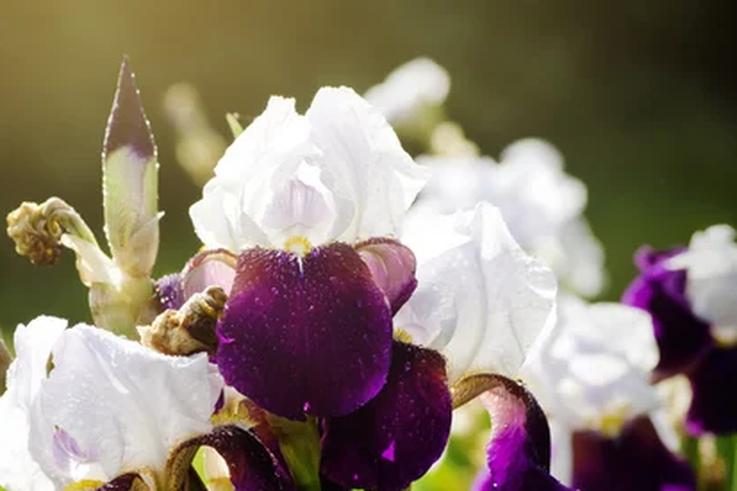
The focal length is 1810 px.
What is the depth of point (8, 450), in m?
0.563
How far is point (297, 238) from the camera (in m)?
0.572
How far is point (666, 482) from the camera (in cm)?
77.8
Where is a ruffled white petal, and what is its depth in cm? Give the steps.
Location: (307, 177)
Edges: (190, 213), (404, 152)
Apparent size = sqrt((404 - 190)^2 + (213 - 152)^2) = 223 px
Physical size ≈ 7.0 cm
Depth = focal length * physical size / apparent size = 1810 * 7.0 / 223 = 56.8 cm
